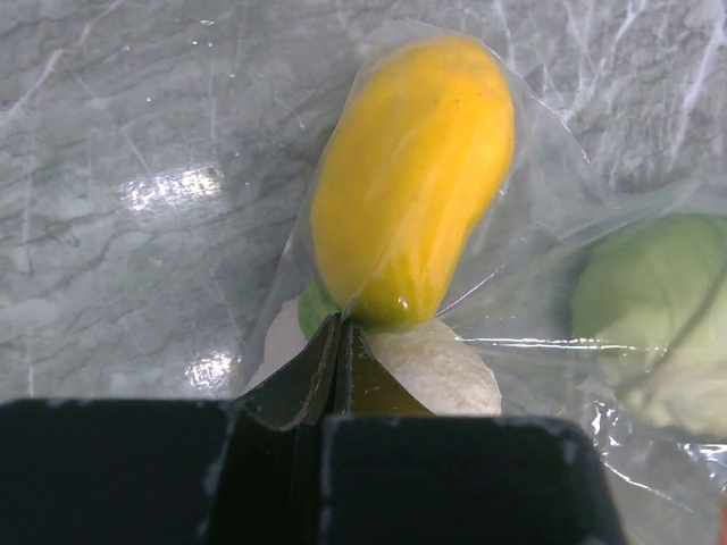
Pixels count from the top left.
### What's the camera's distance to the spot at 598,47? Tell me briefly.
Approximately 219 millimetres.

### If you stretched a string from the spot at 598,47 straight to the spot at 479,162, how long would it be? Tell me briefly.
~134 millimetres

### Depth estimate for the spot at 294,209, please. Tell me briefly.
It's roughly 201 millimetres from the lens.

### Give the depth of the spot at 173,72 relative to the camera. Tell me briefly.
Its depth is about 179 millimetres.

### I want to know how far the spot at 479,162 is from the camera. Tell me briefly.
Depth: 144 millimetres.

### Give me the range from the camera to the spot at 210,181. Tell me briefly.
Its depth is about 191 millimetres.

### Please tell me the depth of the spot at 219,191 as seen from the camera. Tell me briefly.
192 millimetres, roughly.

